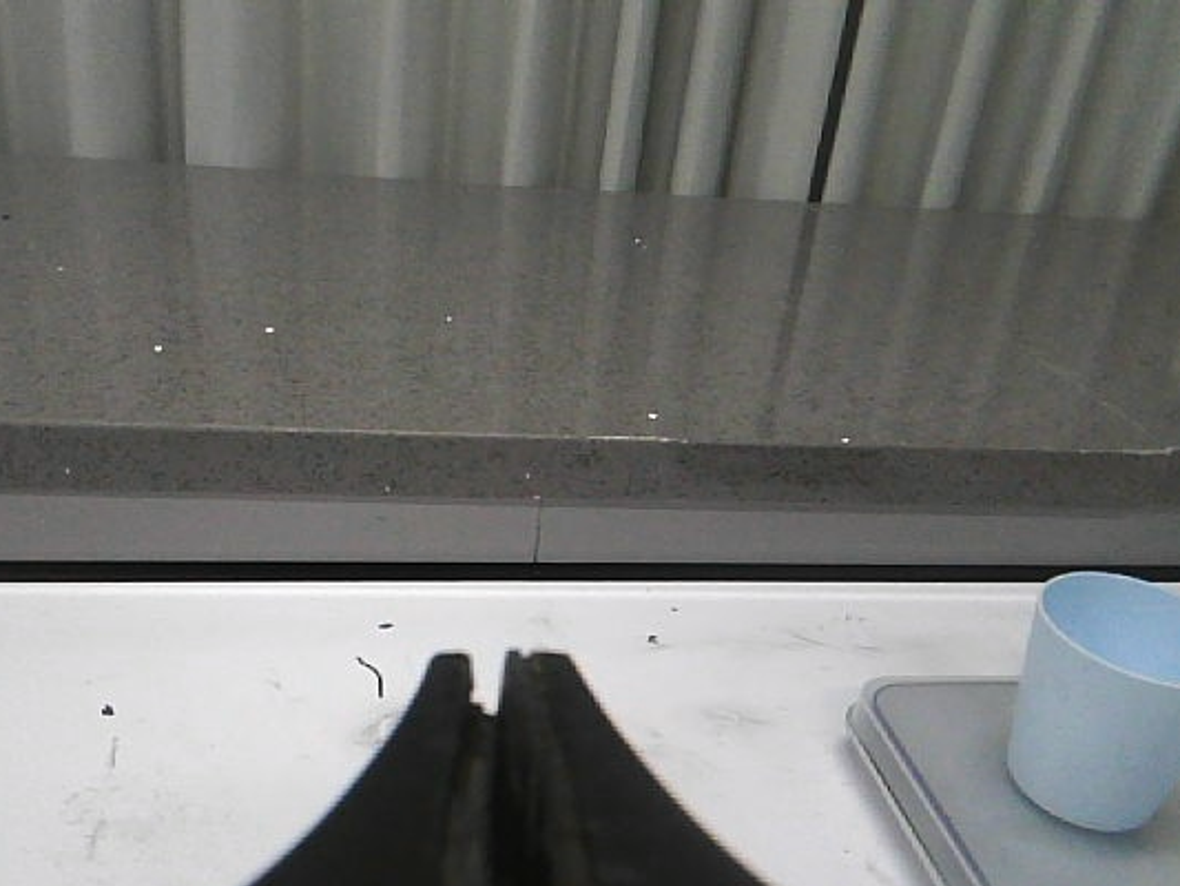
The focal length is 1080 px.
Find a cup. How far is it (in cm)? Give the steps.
Position in the image: (1112, 720)
Edge pixels: (1090, 826), (1142, 581)
Span in the image = √((1142 − 1090)² + (826 − 581)²) = 250 px
Physical span ≈ 10.0 cm
Depth = focal length × physical span / span in the image = 1080 × 10.0 / 250 = 43.2 cm
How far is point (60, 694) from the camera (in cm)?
52.0
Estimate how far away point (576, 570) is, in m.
0.640
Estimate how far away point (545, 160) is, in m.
1.137
